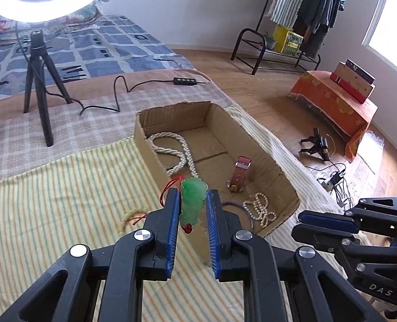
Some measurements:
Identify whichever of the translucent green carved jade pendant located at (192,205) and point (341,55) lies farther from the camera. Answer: Point (341,55) is farther.
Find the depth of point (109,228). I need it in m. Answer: It's roughly 0.247 metres from the lens.
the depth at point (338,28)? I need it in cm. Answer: Looks like 197.7 centimetres.
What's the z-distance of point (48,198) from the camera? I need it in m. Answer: It's about 0.238 metres away.
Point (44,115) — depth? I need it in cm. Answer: 28.7 centimetres, roughly.
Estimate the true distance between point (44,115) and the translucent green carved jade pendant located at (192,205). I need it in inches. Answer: roughly 13.0 inches
